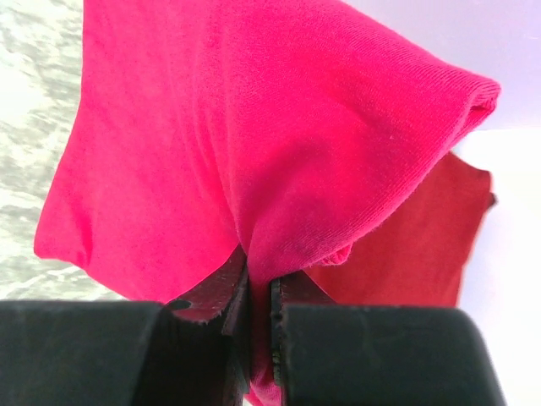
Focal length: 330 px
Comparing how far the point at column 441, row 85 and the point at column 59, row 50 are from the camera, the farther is the point at column 59, row 50.
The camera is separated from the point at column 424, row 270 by 351 mm.
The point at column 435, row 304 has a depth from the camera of 362 mm.
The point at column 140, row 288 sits 218 mm from the camera.
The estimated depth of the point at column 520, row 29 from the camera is 281 mm.
